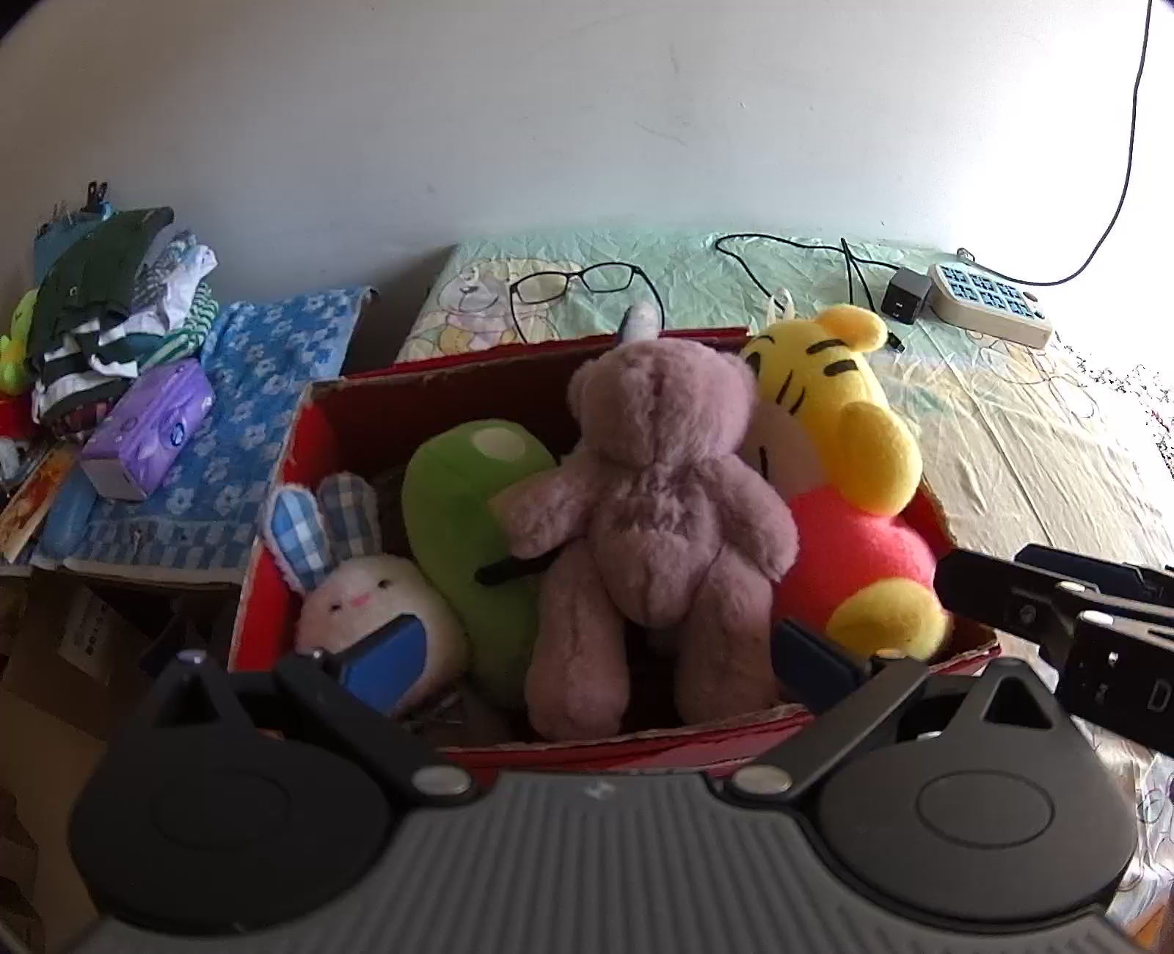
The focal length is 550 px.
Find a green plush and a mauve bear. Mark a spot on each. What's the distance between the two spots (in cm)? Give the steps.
Green plush: at (470, 500), depth ≈ 21.3 cm
Mauve bear: at (661, 500), depth ≈ 18.5 cm
Offset across the image ≈ 7.3 cm
Depth offset = 21.3 - 18.5 = 2.8 cm
Distance = sqrt(offset across the image^2 + depth offset^2) = sqrt(7.3^2 + 2.8^2) = 7.8 cm
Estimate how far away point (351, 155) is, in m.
0.53
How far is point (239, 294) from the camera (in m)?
0.66
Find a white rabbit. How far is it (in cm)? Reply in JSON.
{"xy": [367, 595], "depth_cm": 20.5}
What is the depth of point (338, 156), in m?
0.53
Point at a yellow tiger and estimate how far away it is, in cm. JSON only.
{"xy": [830, 412], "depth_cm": 20.0}
